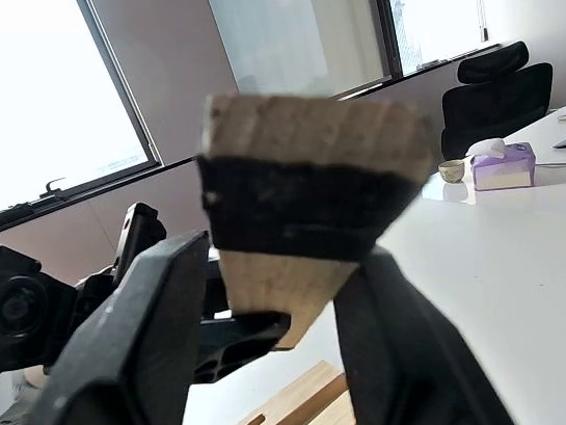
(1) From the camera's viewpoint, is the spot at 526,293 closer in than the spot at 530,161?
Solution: Yes.
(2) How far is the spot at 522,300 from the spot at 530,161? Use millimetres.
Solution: Approx. 368 millimetres.
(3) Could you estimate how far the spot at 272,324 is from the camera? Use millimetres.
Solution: Approx. 113 millimetres.
